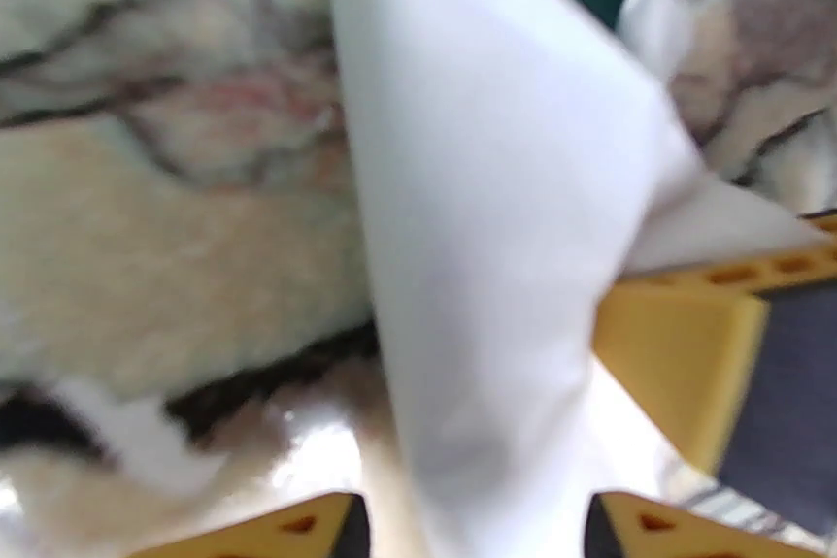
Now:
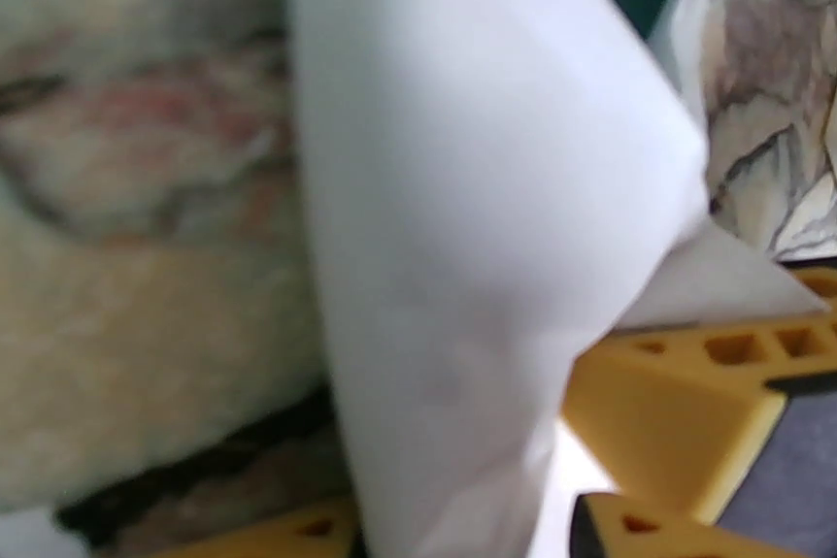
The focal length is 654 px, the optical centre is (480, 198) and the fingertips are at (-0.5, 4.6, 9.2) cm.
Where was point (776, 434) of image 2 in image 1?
[767, 339]
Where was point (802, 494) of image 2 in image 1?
[812, 406]
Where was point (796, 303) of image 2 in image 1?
[798, 236]
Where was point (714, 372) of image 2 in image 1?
[707, 289]
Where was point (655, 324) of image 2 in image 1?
[668, 266]
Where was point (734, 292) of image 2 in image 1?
[739, 233]
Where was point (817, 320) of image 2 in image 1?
[818, 249]
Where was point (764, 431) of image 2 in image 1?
[753, 335]
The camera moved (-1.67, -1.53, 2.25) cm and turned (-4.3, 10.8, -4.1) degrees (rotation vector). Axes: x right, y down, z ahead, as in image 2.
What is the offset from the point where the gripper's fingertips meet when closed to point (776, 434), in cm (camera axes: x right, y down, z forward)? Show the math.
In image 1: (767, 339)
Lens distortion: too large to triangulate
Depth: about 8.1 cm
Right of the camera: about 4.2 cm
Down from the camera: about 3.4 cm
From the fingertips = (right, down, depth) - fingertips = (4.2, 3.4, 8.1) - (-0.5, 4.6, 9.2) = (4.7, -1.2, -1.1) cm
Between the fingers? maybe
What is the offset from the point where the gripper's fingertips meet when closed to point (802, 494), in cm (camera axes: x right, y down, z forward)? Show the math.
In image 1: (812, 406)
Lens distortion: too large to triangulate
Depth: about 8.6 cm
Right of the camera: about 5.2 cm
Down from the camera: about 4.7 cm
From the fingertips = (right, down, depth) - fingertips = (5.2, 4.7, 8.6) - (-0.5, 4.6, 9.2) = (5.7, 0.1, -0.6) cm
Between the fingers? no
